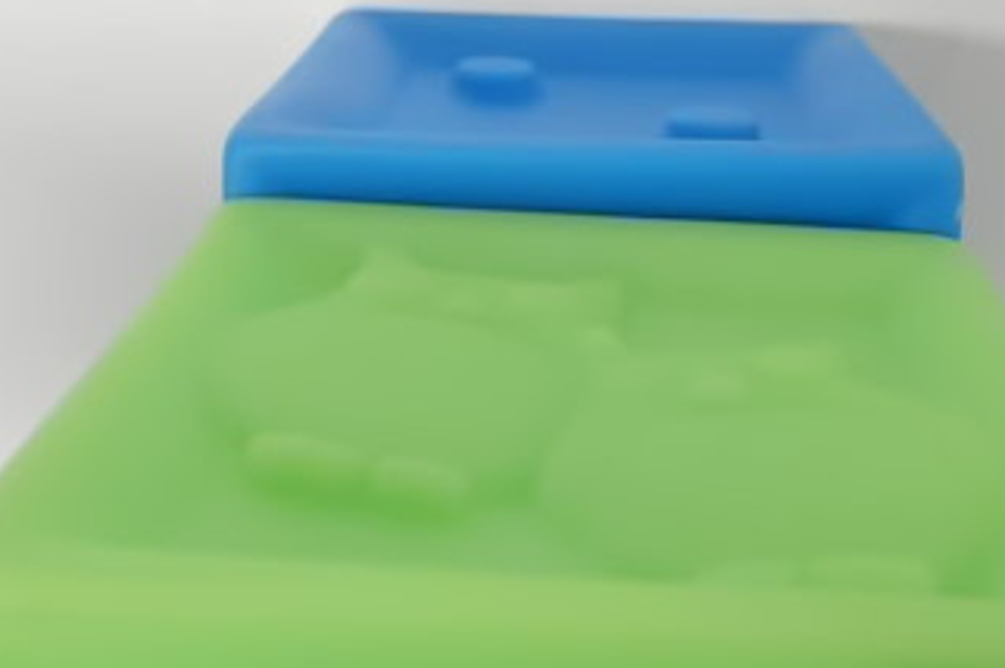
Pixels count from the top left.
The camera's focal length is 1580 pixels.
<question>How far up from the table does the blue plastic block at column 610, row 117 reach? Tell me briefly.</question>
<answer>Its top is 5.2cm up.</answer>
